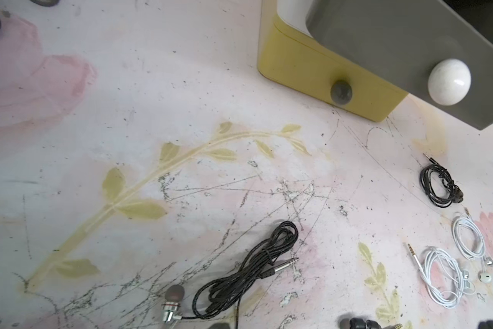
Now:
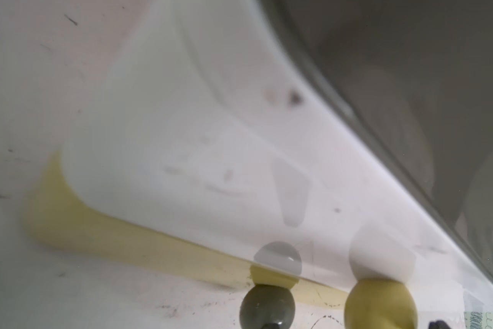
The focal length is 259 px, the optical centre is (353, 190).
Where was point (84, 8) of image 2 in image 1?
[245, 12]
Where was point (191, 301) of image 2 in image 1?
[312, 105]
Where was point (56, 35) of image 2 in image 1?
[243, 22]
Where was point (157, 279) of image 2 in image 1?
[298, 95]
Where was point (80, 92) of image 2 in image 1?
[255, 38]
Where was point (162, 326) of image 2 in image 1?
[306, 110]
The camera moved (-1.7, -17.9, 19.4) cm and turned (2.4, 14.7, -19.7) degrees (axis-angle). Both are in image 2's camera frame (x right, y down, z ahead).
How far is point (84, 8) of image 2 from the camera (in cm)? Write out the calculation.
Match in image 1: (245, 12)
Lens distortion: small, but non-square pixels can throw off triangulation
Depth by eye ≈ 12.7 cm
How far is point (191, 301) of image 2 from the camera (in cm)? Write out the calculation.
Match in image 1: (312, 105)
Lens distortion: small, but non-square pixels can throw off triangulation
Depth by eye ≈ 14.1 cm
